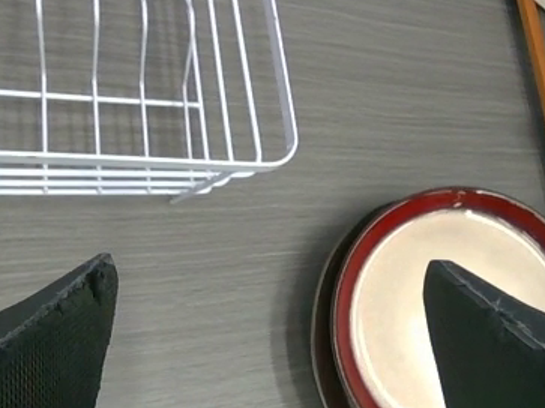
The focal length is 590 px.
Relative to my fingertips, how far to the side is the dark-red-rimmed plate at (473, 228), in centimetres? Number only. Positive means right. +15.0
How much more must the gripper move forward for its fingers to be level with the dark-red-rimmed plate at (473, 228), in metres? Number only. 0.198
